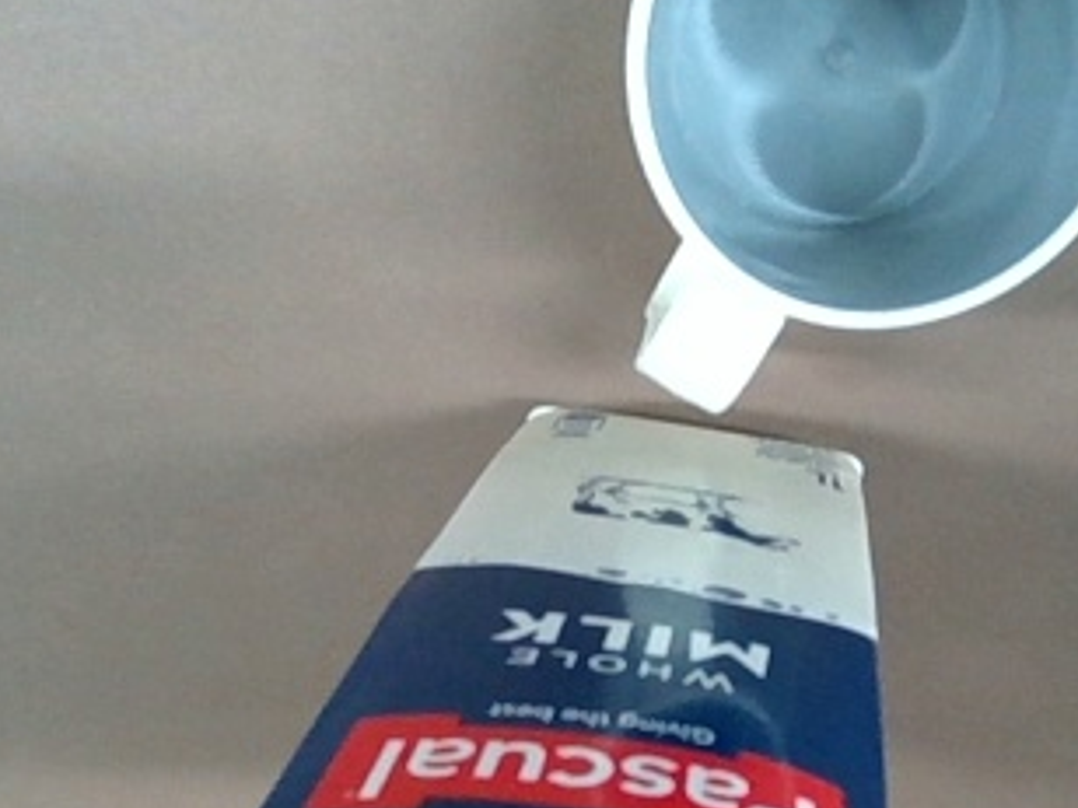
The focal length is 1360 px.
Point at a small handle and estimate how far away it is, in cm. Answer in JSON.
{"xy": [712, 323], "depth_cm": 23.2}
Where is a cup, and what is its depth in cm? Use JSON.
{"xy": [897, 12], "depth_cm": 29.1}
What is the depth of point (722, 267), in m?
0.223
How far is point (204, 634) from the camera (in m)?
0.353
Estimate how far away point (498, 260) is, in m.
0.314
